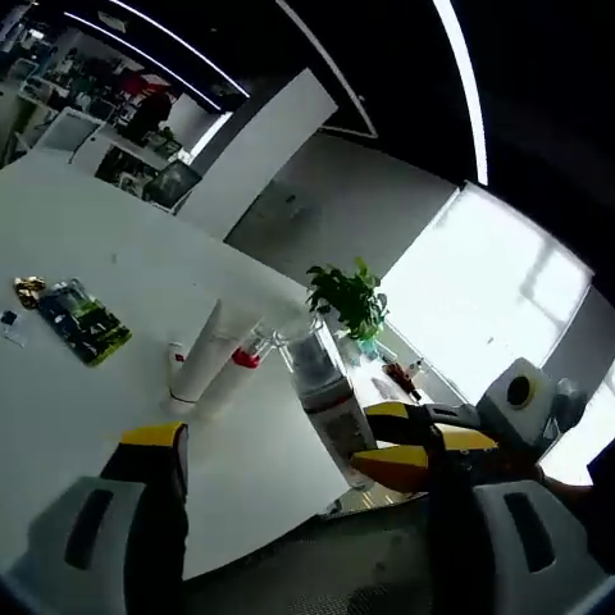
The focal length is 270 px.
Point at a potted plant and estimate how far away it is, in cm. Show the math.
Pixel: (346, 301)
Opposite edges: (341, 271), (354, 340)
Size in the image = sqrt((354 - 341)^2 + (340 - 271)^2) = 70 px
Real size ≈ 30.7 cm
Depth = focal length * real size / size in the image = 270 * 30.7 / 70 = 118.4 cm
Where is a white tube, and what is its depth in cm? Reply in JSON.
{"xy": [203, 361], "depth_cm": 29.1}
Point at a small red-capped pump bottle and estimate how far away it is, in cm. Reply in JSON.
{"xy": [244, 361], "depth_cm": 32.3}
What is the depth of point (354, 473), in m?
0.143
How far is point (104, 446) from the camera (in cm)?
19.6
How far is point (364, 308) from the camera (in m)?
1.087
